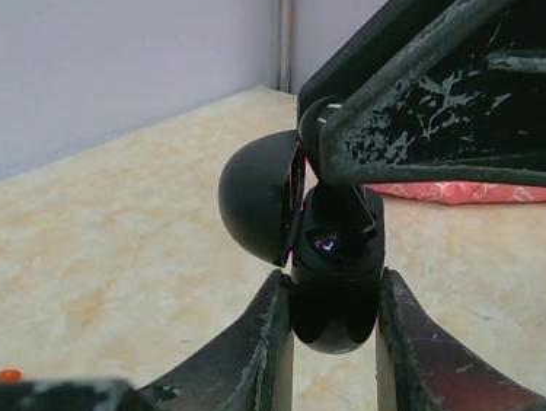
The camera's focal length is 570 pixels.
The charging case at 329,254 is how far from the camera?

0.13 meters.

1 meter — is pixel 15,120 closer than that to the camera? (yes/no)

Yes.

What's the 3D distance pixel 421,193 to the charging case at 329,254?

0.52 meters.

